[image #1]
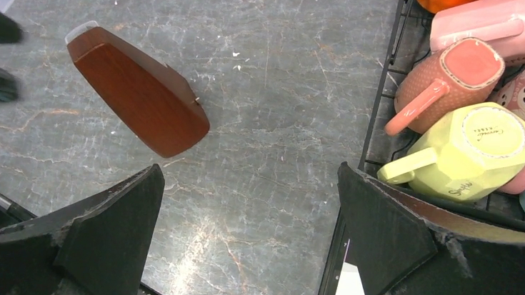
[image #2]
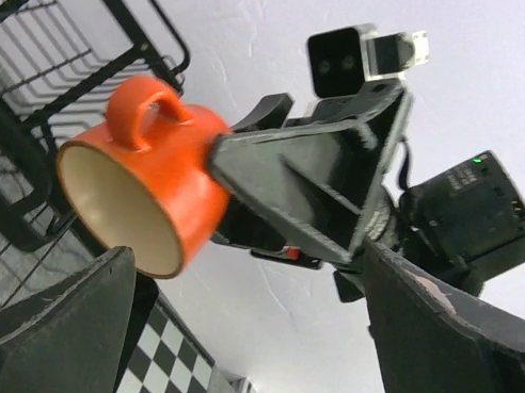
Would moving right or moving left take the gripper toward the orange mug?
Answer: left
